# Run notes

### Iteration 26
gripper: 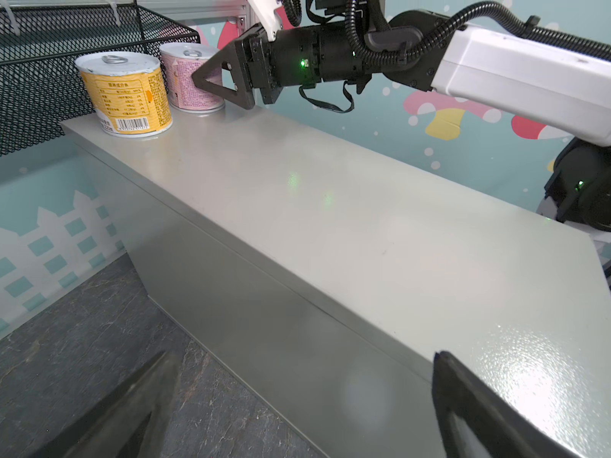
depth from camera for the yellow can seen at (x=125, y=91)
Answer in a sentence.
Along the camera's viewing axis, the yellow can seen at (x=125, y=91) is 249 mm out.

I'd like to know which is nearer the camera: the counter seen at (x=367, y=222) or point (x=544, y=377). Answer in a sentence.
Between the counter seen at (x=367, y=222) and point (x=544, y=377), the one more in the foreground is point (x=544, y=377).

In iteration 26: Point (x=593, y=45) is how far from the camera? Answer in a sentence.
From where the picture was taken, point (x=593, y=45) is about 215 mm away.

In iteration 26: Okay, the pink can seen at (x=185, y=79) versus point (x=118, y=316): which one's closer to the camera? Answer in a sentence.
From the camera's viewpoint, the closer of the pink can seen at (x=185, y=79) and point (x=118, y=316) is the pink can seen at (x=185, y=79).


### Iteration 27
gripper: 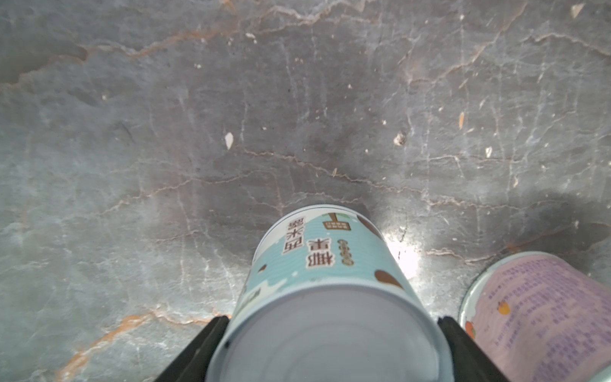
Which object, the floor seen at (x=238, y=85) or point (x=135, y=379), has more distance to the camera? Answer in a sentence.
Of the floor seen at (x=238, y=85) and point (x=135, y=379), the camera is farther from point (x=135, y=379).


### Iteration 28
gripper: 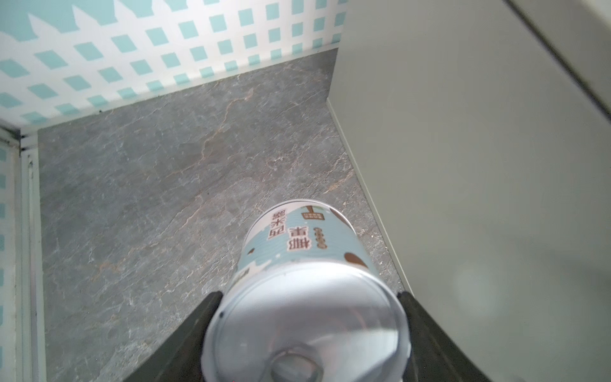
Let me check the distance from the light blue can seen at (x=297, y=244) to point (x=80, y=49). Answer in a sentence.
In the real scene, the light blue can seen at (x=297, y=244) and point (x=80, y=49) are separated by 577 mm, point to point.


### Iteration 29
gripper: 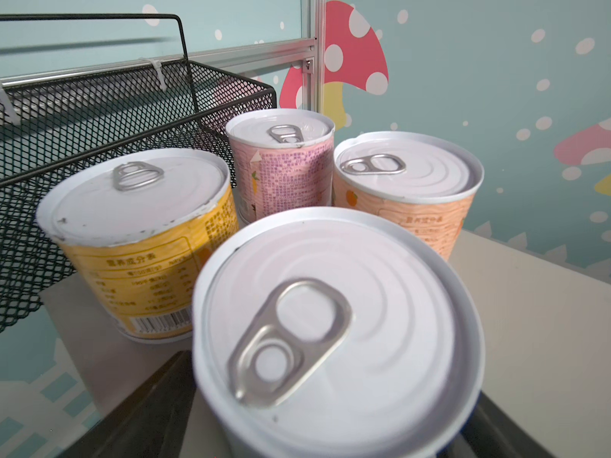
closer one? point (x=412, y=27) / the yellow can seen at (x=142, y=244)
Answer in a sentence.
Out of point (x=412, y=27) and the yellow can seen at (x=142, y=244), closest to the camera is the yellow can seen at (x=142, y=244).

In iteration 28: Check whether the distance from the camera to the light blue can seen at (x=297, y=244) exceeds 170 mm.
No.

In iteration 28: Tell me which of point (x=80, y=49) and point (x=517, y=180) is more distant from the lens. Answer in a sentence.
Looking at point (x=80, y=49) and point (x=517, y=180), the one further back is point (x=80, y=49).

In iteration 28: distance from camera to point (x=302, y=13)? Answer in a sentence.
The image puts point (x=302, y=13) at a depth of 504 mm.

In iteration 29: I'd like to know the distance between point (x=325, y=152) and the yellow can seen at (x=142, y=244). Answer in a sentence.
The distance of point (x=325, y=152) from the yellow can seen at (x=142, y=244) is about 115 mm.

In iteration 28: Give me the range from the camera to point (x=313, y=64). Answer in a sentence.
The range from the camera to point (x=313, y=64) is 548 mm.

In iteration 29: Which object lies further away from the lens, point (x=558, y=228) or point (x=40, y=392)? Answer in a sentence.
Between point (x=40, y=392) and point (x=558, y=228), the one that lies farther from the camera is point (x=558, y=228).

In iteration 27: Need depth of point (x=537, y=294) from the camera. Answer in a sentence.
Along the camera's viewing axis, point (x=537, y=294) is 105 mm out.

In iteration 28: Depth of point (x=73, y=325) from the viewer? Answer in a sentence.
The depth of point (x=73, y=325) is 334 mm.

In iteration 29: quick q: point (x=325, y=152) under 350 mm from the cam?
Yes.

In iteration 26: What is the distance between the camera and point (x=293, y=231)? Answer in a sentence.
The scene depth at point (x=293, y=231) is 208 mm.

